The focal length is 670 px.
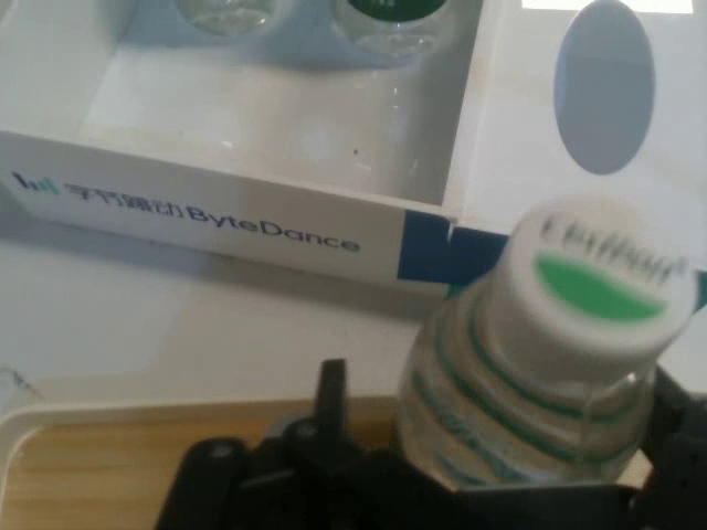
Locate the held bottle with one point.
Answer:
(552, 353)

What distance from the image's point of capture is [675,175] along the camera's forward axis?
338mm

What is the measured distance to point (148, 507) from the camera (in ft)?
0.889

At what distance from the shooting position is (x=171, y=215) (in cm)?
29.4

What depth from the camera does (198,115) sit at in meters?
0.353

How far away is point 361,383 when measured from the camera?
295mm

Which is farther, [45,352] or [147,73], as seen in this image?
[147,73]

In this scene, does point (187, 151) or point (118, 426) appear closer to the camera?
point (118, 426)

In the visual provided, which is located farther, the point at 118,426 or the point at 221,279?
the point at 221,279

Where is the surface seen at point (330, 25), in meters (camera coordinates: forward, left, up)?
(0.378, 0.013, 0.135)

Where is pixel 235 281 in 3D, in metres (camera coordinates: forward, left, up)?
(0.315, 0.056, -0.008)

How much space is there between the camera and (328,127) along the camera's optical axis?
35.1cm

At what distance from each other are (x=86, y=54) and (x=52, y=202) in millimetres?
86

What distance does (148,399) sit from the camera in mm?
292

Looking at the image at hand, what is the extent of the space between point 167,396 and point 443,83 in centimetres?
21.5

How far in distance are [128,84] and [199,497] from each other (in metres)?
0.301

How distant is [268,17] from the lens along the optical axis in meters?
0.373

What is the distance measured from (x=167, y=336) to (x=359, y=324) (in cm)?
8.7
